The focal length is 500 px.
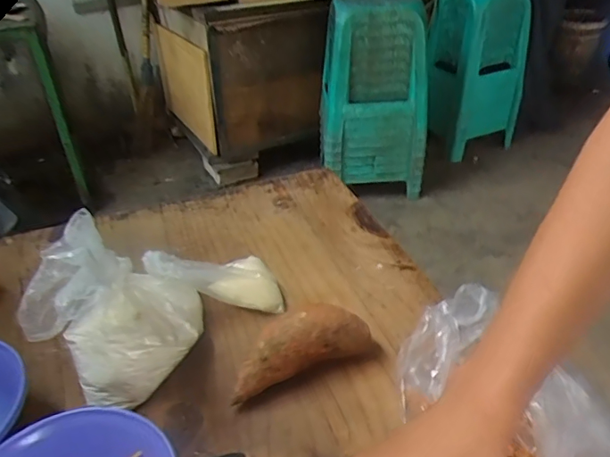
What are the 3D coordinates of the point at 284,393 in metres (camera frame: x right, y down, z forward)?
(-0.018, 0.143, 0.432)

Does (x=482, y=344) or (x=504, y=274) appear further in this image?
(x=504, y=274)

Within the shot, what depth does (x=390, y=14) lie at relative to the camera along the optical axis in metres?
2.11

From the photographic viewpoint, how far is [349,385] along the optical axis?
0.44 metres

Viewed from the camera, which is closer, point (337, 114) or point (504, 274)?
point (504, 274)

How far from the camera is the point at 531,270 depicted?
30.9cm

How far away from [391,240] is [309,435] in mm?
281

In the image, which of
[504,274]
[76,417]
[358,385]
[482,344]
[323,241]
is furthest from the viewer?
[504,274]

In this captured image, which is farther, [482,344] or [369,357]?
[369,357]

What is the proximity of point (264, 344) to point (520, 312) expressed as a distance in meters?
0.21

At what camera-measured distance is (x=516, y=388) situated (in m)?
0.28

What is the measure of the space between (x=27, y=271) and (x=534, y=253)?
58.3 centimetres

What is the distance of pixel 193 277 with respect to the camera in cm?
50.2

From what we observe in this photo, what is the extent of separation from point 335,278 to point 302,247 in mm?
71

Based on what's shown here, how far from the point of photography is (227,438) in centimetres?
40.1

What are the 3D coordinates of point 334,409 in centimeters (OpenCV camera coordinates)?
(2.5, 15.1, 41.5)

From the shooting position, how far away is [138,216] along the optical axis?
71.9 cm

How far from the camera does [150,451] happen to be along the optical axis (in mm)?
362

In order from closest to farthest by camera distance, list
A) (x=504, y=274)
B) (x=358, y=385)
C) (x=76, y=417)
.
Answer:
(x=76, y=417), (x=358, y=385), (x=504, y=274)

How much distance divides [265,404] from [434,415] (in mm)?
181

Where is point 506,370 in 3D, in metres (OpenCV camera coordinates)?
(0.115, 0.081, 0.283)

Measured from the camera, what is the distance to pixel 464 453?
0.26 meters

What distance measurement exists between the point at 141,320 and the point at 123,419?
8.3cm
